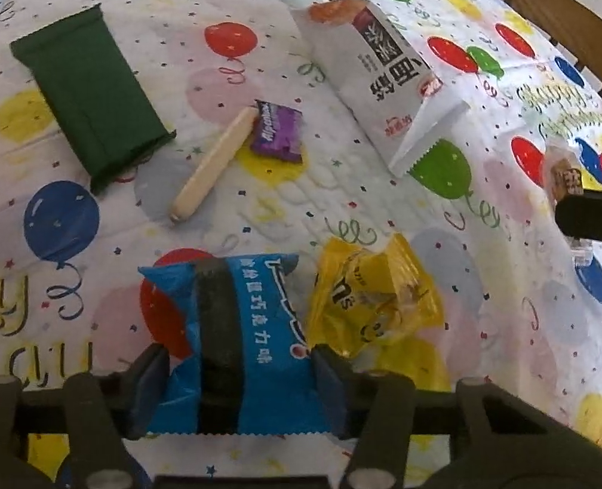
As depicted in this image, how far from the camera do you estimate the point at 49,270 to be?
0.562 feet

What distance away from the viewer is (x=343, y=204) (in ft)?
0.742

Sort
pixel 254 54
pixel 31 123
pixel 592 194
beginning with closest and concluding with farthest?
pixel 592 194, pixel 31 123, pixel 254 54

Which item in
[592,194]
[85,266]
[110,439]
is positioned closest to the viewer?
[110,439]

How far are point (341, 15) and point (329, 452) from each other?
235 millimetres

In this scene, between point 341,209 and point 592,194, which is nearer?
point 592,194

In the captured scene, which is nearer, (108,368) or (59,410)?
(59,410)

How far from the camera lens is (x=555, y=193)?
0.179 meters

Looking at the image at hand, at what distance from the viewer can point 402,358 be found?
0.193 m

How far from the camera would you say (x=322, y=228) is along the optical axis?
0.216m

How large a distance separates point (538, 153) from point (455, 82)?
3.21 inches

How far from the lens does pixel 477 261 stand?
0.757 ft

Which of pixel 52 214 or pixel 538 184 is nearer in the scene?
pixel 52 214

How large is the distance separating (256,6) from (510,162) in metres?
0.214

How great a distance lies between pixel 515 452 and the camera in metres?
0.064

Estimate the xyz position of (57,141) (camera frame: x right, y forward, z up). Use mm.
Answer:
(-125, 203, 55)

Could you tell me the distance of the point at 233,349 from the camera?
0.134 meters

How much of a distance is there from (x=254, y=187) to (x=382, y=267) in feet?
0.276

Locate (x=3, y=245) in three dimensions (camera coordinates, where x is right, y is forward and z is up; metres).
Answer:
(-0.135, 0.171, 0.000)

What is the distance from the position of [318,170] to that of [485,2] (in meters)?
0.361

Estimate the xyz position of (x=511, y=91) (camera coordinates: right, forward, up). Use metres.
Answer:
(0.180, 0.330, 0.126)

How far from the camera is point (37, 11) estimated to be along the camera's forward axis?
25.0 cm

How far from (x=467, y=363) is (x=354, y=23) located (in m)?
0.198
